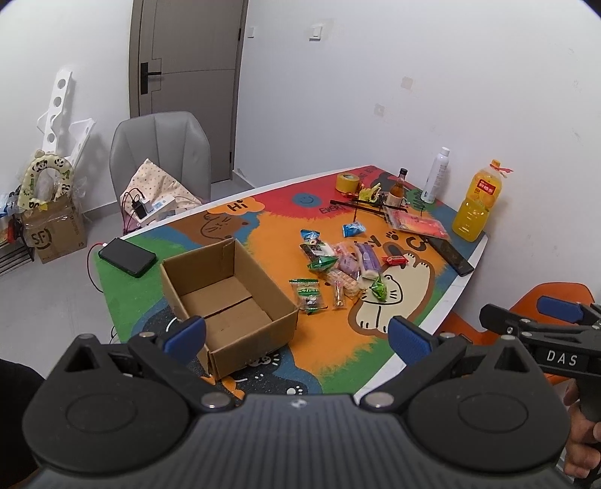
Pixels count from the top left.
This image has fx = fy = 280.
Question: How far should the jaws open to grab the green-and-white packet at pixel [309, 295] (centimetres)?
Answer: I'd estimate 4.9cm.

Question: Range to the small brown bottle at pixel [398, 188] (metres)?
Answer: Somewhere near 0.894m.

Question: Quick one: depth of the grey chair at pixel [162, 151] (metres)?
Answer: It's 1.128m away.

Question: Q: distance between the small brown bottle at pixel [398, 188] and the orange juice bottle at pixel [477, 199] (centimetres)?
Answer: About 28.0cm.

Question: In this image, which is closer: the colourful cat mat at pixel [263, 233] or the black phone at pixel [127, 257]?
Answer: Should be the black phone.

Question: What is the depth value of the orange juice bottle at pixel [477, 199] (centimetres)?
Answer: That's 77.5cm.

